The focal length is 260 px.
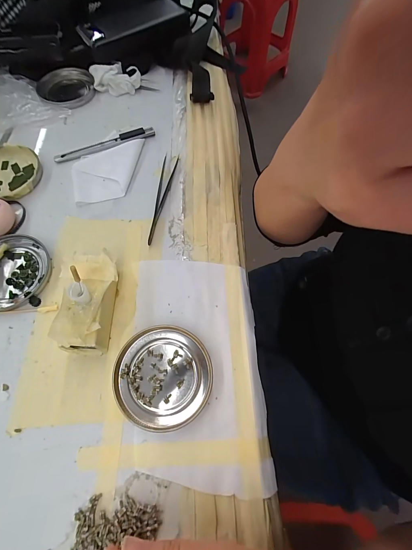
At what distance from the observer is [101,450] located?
193mm

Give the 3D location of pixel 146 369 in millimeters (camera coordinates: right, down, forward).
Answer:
(-52, 81, 218)

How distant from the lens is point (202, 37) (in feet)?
1.246

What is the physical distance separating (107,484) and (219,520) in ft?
0.276

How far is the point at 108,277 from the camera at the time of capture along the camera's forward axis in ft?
0.700

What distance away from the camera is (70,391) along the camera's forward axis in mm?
208

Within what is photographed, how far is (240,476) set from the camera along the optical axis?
18.9 centimetres

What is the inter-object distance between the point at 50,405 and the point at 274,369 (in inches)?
10.32

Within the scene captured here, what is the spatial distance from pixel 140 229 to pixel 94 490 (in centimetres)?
22.6

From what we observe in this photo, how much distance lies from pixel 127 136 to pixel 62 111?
0.108 meters

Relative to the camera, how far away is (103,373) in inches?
8.40

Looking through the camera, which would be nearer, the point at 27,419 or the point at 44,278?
the point at 27,419

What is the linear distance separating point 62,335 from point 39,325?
0.062 m

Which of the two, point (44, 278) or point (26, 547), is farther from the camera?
point (44, 278)

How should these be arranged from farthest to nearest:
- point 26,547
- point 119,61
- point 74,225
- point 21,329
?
point 119,61, point 74,225, point 21,329, point 26,547

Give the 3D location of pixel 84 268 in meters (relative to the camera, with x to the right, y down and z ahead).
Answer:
(-0.105, -0.006, 0.214)

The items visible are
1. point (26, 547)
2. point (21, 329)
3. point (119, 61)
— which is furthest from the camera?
point (119, 61)

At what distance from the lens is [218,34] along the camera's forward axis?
0.415m

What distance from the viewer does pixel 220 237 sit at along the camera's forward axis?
27.4cm

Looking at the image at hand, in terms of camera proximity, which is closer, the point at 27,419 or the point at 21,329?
the point at 27,419

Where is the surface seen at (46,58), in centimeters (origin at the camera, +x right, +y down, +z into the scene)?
(-21.7, -29.3, 33.7)

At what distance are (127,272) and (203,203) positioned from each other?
11.3 cm

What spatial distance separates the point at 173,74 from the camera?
0.382 meters
